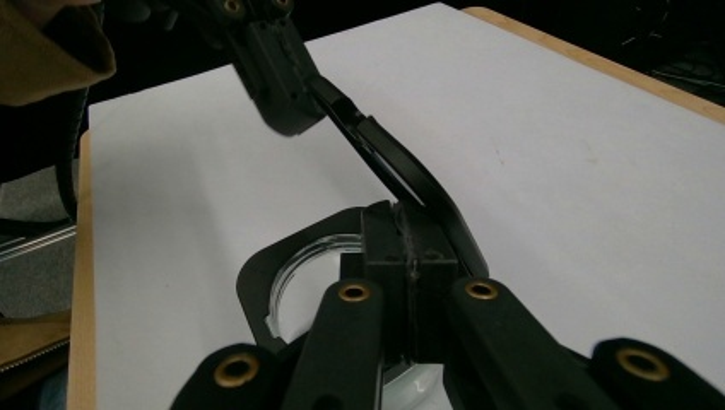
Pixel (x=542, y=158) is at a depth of 31.0 centimeters.
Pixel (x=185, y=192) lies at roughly 31.1 centimeters from the camera.
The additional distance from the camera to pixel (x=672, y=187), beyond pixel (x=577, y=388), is 23.2 centimeters.
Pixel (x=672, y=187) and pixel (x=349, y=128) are 28.9 centimeters apart.
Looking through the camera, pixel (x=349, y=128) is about 11.9 centimeters away.
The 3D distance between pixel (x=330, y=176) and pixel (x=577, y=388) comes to 27.3 centimeters.
